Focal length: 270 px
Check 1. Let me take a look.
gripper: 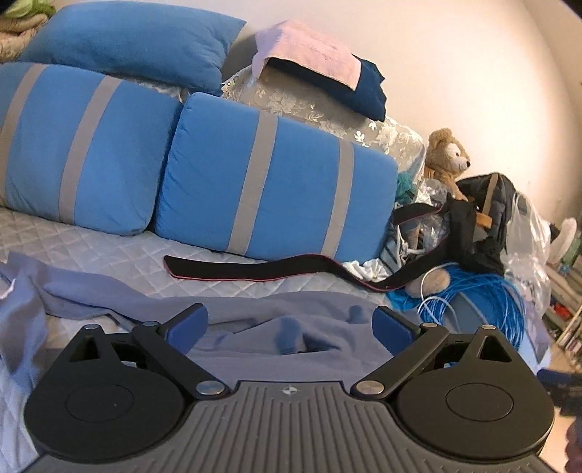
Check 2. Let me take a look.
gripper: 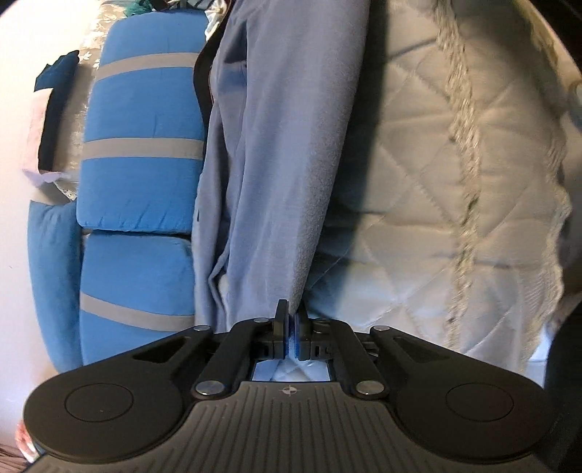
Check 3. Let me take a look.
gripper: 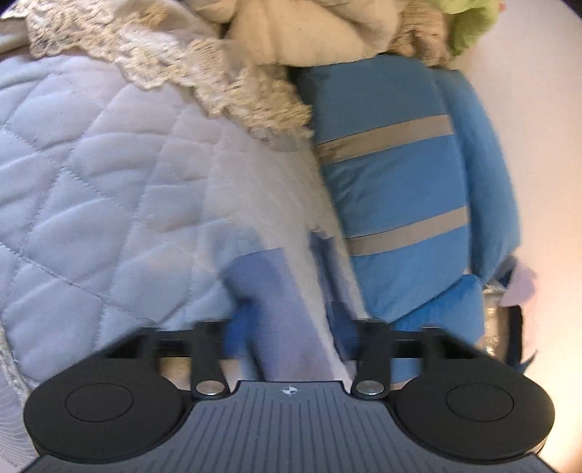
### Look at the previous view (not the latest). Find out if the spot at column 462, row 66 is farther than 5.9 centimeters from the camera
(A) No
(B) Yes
(B)

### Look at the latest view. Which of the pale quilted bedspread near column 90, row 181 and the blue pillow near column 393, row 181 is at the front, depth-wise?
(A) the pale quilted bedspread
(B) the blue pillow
(A)

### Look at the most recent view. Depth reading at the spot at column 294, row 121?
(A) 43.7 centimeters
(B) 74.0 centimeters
(A)

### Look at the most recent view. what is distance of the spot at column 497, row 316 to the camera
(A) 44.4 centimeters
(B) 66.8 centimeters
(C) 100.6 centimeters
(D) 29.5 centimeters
(B)

